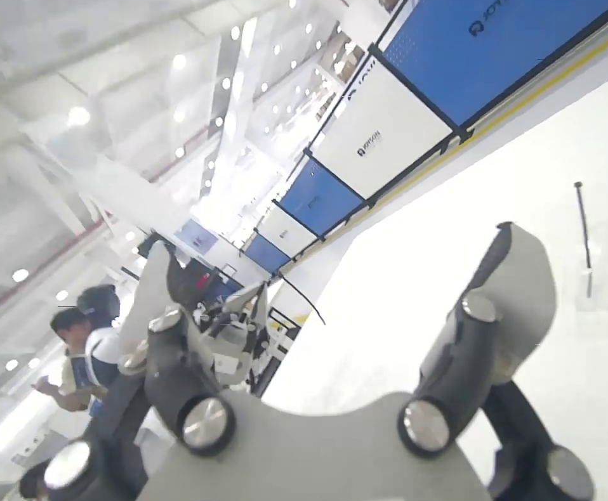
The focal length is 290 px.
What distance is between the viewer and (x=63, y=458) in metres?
0.075

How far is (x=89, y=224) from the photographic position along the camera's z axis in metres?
5.052

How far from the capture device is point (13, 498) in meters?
4.161

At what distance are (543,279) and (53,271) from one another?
19.599 ft

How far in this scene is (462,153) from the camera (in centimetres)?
203.4

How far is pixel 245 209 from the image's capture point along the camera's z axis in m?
5.887

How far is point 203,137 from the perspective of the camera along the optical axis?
5.409 m

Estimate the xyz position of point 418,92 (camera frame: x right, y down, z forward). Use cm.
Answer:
(92.6, -127.1, 206.4)

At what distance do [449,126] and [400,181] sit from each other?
0.754 m

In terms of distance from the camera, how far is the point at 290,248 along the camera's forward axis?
458.4 centimetres

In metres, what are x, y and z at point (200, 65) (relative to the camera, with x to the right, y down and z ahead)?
(-1.584, -2.893, 4.382)

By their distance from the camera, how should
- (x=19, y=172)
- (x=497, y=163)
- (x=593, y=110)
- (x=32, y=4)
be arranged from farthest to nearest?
1. (x=19, y=172)
2. (x=32, y=4)
3. (x=497, y=163)
4. (x=593, y=110)

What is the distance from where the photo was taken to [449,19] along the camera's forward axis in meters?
1.637

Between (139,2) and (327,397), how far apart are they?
4659 millimetres

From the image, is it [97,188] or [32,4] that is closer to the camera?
[32,4]

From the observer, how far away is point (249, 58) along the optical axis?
4676 millimetres

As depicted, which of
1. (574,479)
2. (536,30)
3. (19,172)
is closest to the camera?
(574,479)

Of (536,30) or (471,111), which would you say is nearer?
(536,30)

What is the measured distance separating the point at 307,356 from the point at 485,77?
227.8 cm

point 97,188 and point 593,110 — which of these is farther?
point 97,188

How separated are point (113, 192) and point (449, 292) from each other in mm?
4603

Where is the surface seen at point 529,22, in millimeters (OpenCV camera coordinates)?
(1394, -1408, 1459)

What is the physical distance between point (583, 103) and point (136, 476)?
57.5cm
